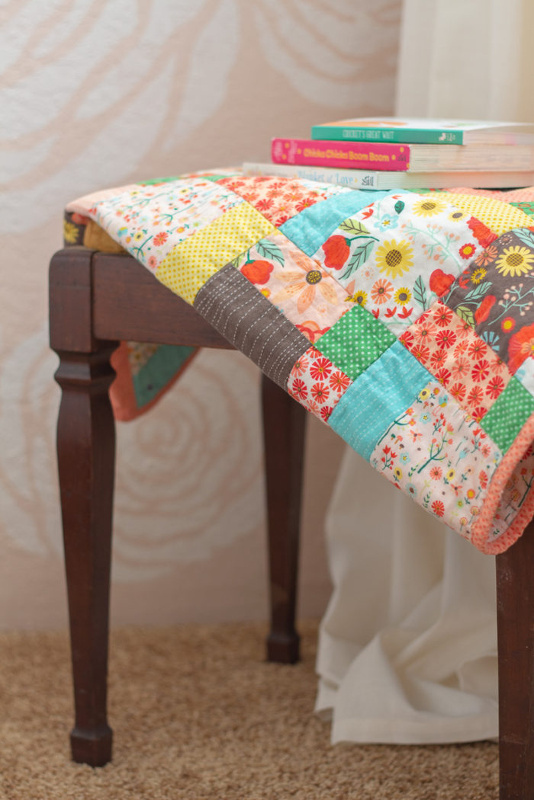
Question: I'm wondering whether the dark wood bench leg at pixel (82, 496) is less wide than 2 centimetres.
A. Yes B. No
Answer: B. No

